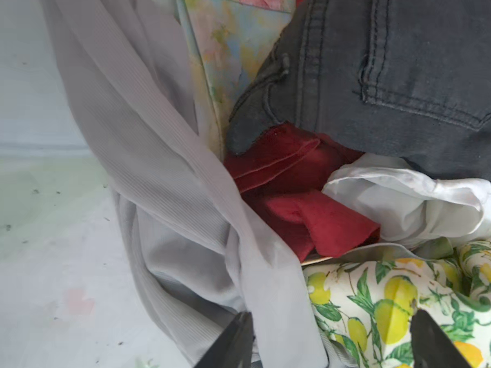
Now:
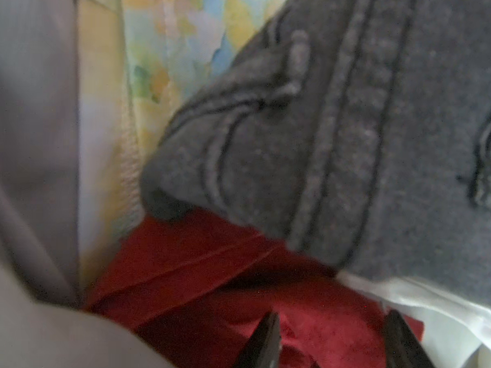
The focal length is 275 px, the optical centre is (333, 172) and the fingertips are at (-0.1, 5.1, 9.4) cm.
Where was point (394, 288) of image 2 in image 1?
[357, 171]
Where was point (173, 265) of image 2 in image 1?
[247, 167]
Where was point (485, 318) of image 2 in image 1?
[406, 174]
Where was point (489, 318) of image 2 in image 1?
[409, 174]
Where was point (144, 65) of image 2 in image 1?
[214, 86]
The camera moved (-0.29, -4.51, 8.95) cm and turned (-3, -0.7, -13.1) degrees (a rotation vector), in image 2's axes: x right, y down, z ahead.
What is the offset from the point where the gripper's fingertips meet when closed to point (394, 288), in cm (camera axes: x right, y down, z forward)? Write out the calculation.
Match in image 1: (357, 171)
Lens distortion: small
Without the rotation = (357, 171) rotated by (3, 0.7, 13.1) degrees = (362, 163)
Shift in y = 163 - 288 = -125 px
Pixels from centre = 163 - 172 = -9 px
Depth = (focal length · move down - pixels from centre · move ahead) / shift = (275 · (-4.51) - (-9) · 8.95) / (-125) = (-1240.25 - (-80.55)) / (-125) = -1159.7 / (-125) = 9.3 cm
Right of the camera ≈ 2.0 cm
Down from the camera ≈ 3.7 cm
Offset = (right, down, depth) - fingertips = (2.0, 3.7, 9.3) - (-0.1, 5.1, 9.4) = (2.1, -1.4, -0.1) cm
Would the fingertips close on that exact spot? maybe
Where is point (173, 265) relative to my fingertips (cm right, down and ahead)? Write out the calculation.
Match in image 1: (247, 167)
Lens distortion: small
Without the rotation = (247, 167) rotated by (3, 0.7, 13.1) degrees = (255, 134)
Shift in y = 134 - 265 = -131 px
Pixels from centre = 134 - 172 = -38 px
Depth = (focal length · move down - pixels from centre · move ahead) / shift = (275 · (-4.51) - (-38) · 8.95) / (-131) = (-1240.25 - (-340.1)) / (-131) = -900.15 / (-131) = 6.9 cm
Right of the camera = (x - centre x) · depth / focal length = (173 - 333) · 6.9 / 275 = -4.0 cm
Down from the camera = (y - centre y) · depth / focal length = (265 - 172) · 6.9 / 275 = 2.3 cm
Offset = (right, down, depth) - fingertips = (-4.0, 2.3, 6.9) - (-0.1, 5.1, 9.4) = (-3.9, -2.8, -2.5) cm
Would the fingertips close on that exact spot? no
